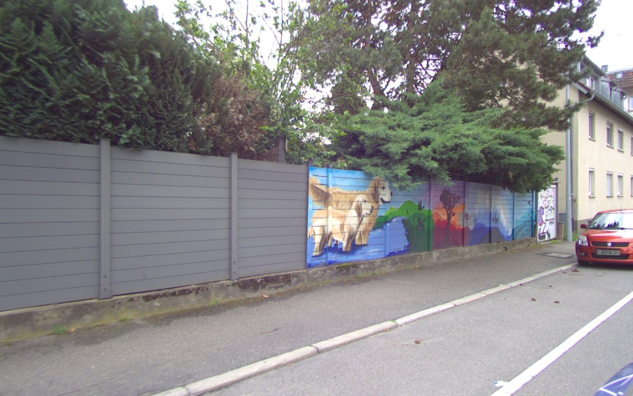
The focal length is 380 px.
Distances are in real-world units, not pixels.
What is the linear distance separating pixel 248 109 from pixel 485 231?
28.8 feet

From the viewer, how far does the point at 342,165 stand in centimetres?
835

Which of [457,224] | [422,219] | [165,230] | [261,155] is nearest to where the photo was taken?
[165,230]

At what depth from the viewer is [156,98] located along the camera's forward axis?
5058 millimetres

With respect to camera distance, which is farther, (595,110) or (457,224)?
(595,110)

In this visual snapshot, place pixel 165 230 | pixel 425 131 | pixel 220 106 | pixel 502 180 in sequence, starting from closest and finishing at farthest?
1. pixel 165 230
2. pixel 220 106
3. pixel 425 131
4. pixel 502 180

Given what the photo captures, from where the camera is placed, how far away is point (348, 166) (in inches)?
333

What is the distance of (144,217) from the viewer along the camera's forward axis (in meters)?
4.88

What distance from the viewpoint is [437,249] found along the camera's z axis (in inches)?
382

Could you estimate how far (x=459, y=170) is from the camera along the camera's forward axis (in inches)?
424

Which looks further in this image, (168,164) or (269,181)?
(269,181)

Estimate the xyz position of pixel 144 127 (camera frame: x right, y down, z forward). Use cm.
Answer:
(-223, -88, 488)

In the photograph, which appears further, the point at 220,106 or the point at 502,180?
the point at 502,180

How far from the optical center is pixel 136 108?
4.75m

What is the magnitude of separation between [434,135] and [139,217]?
6.06 meters

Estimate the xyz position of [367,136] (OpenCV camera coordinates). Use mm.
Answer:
(1161, -1351, 8686)

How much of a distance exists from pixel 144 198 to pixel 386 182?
5.12 m

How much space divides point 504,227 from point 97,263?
1209cm

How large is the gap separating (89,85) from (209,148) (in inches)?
76.3

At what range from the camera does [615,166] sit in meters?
23.1

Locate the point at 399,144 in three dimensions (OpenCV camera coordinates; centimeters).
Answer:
(172, -107, 792)

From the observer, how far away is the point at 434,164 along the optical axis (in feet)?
24.9

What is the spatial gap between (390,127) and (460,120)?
61.6 inches
